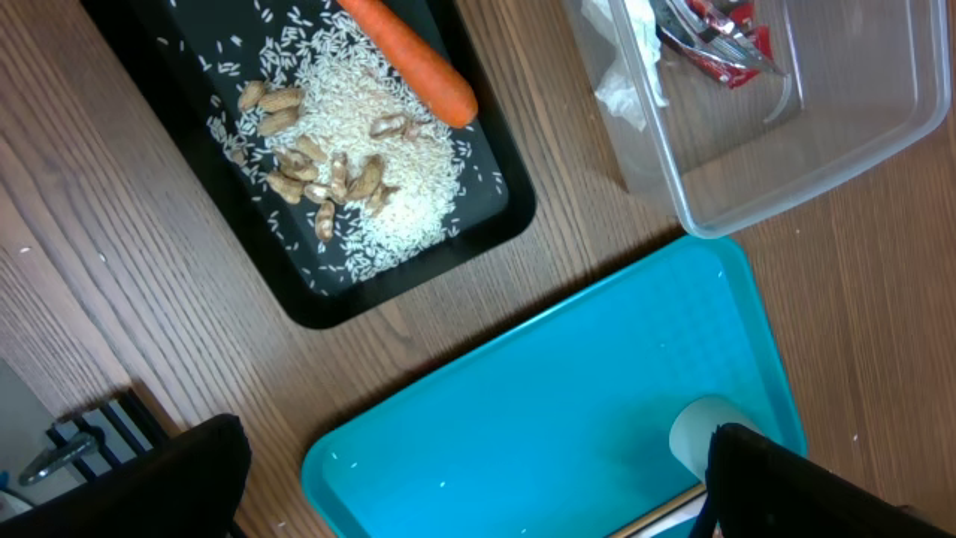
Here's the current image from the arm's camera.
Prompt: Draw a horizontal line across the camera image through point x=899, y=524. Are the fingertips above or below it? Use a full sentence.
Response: The fingertips appear above point x=899, y=524 in the camera image.

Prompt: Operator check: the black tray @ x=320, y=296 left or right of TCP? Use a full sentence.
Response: To center on the black tray @ x=320, y=296, the arm must translate left.

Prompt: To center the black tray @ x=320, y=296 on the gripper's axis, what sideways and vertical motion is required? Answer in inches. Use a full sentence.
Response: The alignment correction needed for the black tray @ x=320, y=296 in gripper coordinates is 4.7 inches to the left and 4.1 inches down.

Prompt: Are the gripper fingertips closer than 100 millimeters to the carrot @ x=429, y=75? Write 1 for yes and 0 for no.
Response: 0

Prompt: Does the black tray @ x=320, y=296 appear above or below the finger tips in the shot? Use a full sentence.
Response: In the shot, the black tray @ x=320, y=296 is above the finger tips.

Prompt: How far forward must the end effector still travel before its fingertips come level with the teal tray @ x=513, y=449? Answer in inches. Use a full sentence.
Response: Along where the gripper points, the separation between its tips and the teal tray @ x=513, y=449 is 9.6 inches.

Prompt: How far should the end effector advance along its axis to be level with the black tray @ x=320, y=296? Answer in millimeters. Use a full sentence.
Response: Measured along the approach axis, the fingertips are short of the black tray @ x=320, y=296 by 243 millimeters.

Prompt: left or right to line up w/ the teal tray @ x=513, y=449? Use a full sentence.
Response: Aligning the TCP with the teal tray @ x=513, y=449 requires a shift to the right.

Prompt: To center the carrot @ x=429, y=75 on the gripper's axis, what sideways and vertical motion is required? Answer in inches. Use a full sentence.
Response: Aligning the claw with the carrot @ x=429, y=75 in the gripper's own frame takes 1.3 inches to the left and 1.9 inches up.

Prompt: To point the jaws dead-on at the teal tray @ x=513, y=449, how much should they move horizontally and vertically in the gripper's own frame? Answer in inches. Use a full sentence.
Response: The in-plane displacement from the gripper axis to the teal tray @ x=513, y=449 amounts to 1.1 inches to the right and 10.2 inches down.

